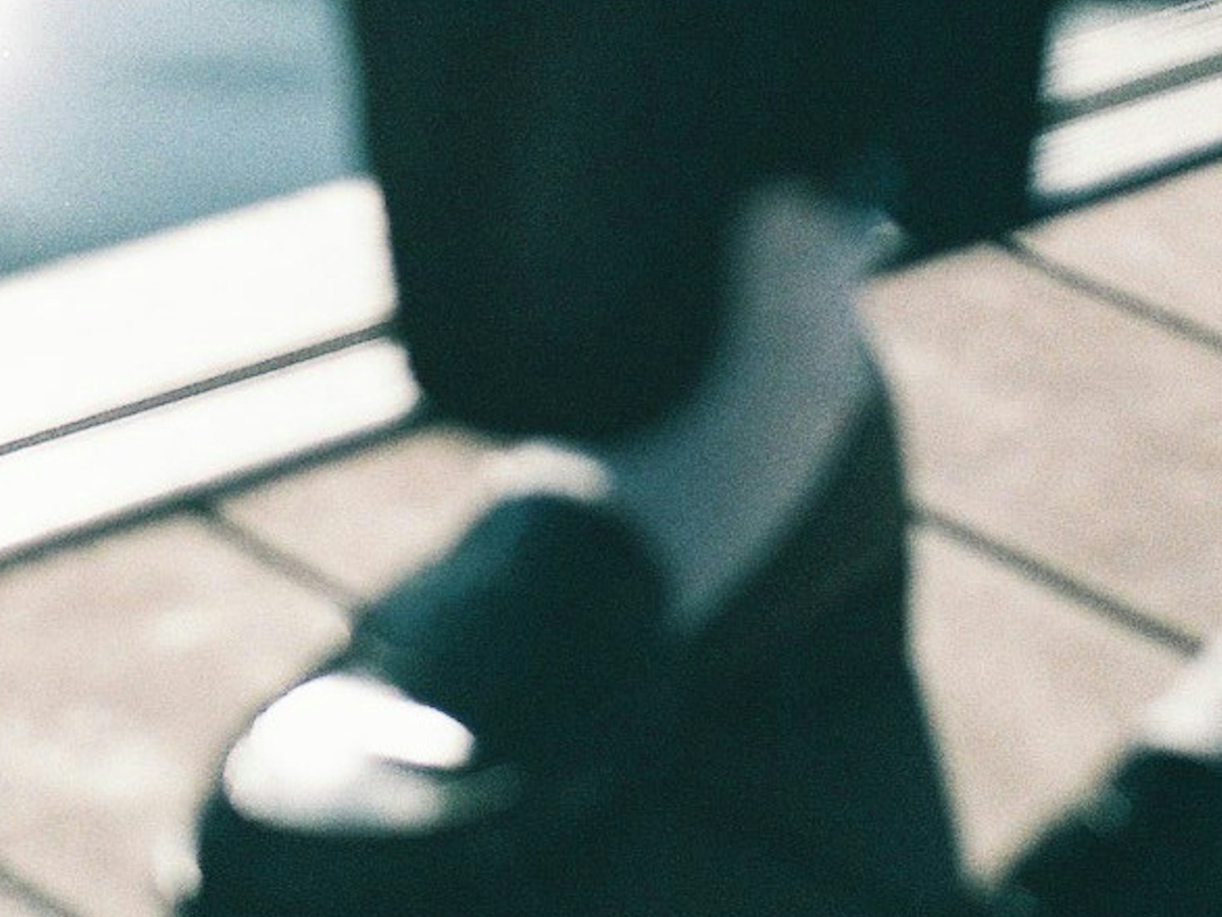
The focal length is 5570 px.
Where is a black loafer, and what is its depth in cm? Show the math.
Position in the image: (539, 695)
Opposite edges: (197, 866), (901, 518)
Span in the image = sqrt((901 - 197)**2 + (866 - 518)**2) = 785 px
Physical span ~ 21.1 cm
Distance = focal length * physical span / span in the image = 5570 * 21.1 / 785 = 149.7 cm
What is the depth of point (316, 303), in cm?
184.9
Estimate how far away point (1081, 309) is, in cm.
188.7
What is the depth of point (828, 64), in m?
1.451
